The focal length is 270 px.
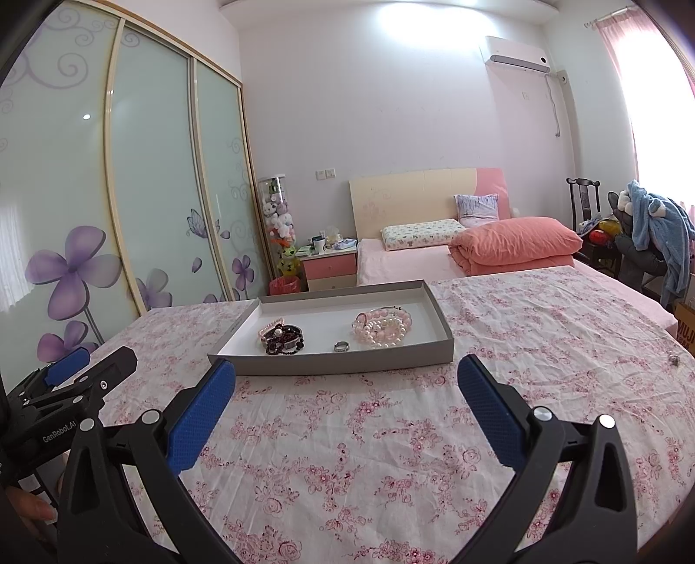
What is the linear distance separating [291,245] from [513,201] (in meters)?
2.19

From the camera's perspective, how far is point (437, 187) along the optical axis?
2.16m

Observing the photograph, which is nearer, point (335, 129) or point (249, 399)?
point (249, 399)

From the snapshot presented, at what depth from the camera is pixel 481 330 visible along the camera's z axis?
13.53 inches

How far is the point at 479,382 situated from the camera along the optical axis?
81 mm

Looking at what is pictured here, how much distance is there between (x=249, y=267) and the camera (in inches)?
82.93

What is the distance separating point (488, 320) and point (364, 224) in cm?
201.8

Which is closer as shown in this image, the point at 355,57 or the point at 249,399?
the point at 249,399

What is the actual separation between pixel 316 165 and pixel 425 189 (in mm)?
984

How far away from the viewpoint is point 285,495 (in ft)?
0.53

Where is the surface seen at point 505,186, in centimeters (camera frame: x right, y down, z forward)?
(148.2, -88.8, 207.6)

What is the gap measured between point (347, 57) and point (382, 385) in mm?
2700

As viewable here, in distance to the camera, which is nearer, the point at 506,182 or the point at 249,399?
the point at 249,399

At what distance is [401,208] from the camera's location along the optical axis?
224.0 centimetres

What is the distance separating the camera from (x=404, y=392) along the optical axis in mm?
265

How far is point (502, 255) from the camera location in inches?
43.85

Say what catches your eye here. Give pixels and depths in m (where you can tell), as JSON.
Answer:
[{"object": "dark bead bracelet", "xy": [285, 342]}, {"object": "grey shallow tray", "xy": [335, 363], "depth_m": 0.304}]

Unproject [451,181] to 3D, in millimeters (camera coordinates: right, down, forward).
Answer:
(922, -890, 2128)
